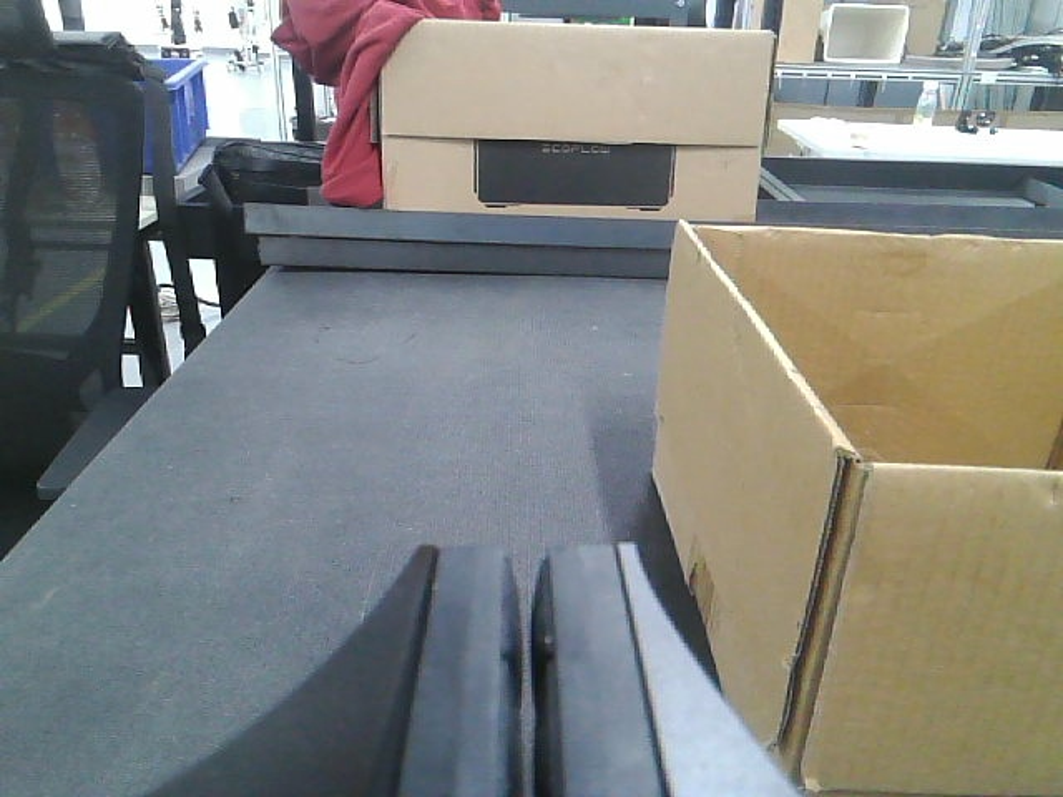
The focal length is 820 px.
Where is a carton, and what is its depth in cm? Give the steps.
Location: (567, 120)
Endpoints: (381, 113), (765, 126)
Size in pixels = √((765 - 381)² + (126 - 113)²) = 384 px
Actual size ≈ 45.2 cm
Depth = focal length × actual size / size in pixels = 820 × 45.2 / 384 = 96.5 cm
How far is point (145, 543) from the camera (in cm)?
52.8
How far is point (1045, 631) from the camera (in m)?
0.297
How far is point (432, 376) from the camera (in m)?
0.763
